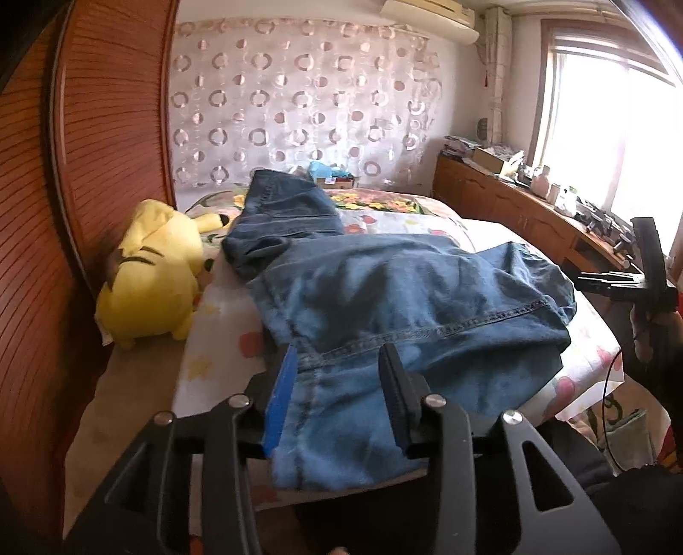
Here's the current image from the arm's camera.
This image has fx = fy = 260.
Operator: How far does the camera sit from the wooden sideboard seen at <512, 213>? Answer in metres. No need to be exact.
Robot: It's about 1.43 metres away.
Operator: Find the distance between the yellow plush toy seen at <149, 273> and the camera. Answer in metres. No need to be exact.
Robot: It's roughly 0.41 metres from the lens.
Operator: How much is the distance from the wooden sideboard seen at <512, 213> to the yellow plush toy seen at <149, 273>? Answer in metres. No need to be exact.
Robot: Estimated: 1.89 metres.
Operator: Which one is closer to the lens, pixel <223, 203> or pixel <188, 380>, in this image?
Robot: That's pixel <188, 380>.
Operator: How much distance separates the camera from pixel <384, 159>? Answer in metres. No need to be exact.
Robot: I'd say 2.03 metres.
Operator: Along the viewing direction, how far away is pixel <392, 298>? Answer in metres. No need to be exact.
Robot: Pixel <392, 298> sits about 0.23 metres away.
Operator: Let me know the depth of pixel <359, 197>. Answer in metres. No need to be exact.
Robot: About 1.44 metres from the camera.
